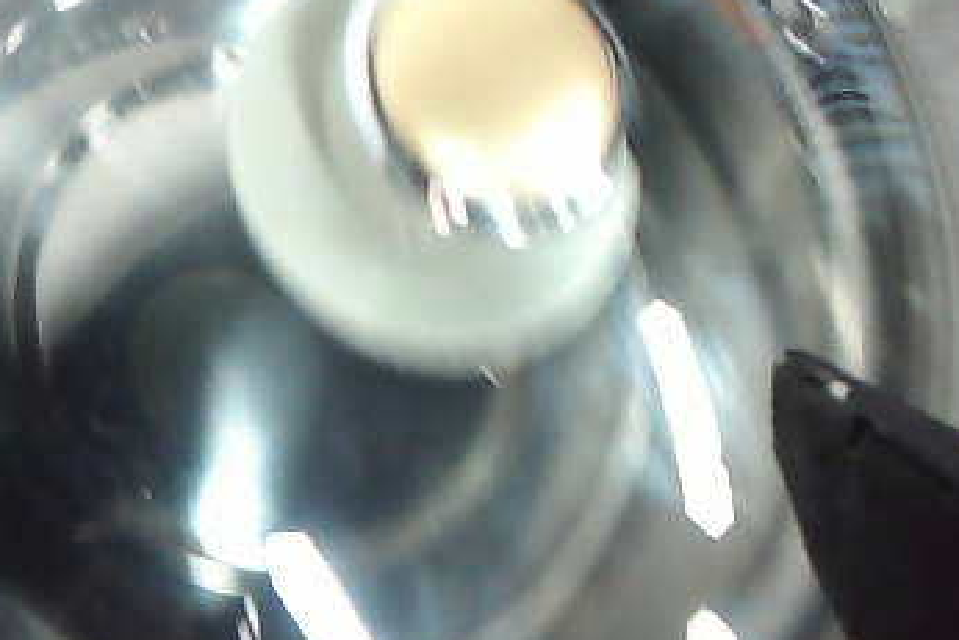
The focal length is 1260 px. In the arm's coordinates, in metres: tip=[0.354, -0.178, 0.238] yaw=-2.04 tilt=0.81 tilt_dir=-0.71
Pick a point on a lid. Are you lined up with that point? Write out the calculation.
Lid: at (306, 200)
Spot straight below the gripper: (151, 589)
Gap right in the image ≈ 0.004 m
Gap up in the image ≈ 0.040 m
Image right, in the arm's axes = (cos(yaw), sin(yaw)) = (cos(-2.04), sin(-2.04)) = (-0.452, -0.892)
Image up, in the arm's axes = (-sin(yaw), cos(yaw)) = (0.892, -0.452)
Move = gap right × image right + gap up × image up = 0.004 × (-0.452, -0.892) + 0.040 × (0.892, -0.452) = (0.034, -0.022) m
Goal = tip + move = (0.354, -0.178) + (0.034, -0.022) = (0.388, -0.200) m
Distance to move = √(0.034² + (-0.022)²) = 0.040 m
Lined up (within 0.02 m)? 0.040 ≥ 0.02, so no
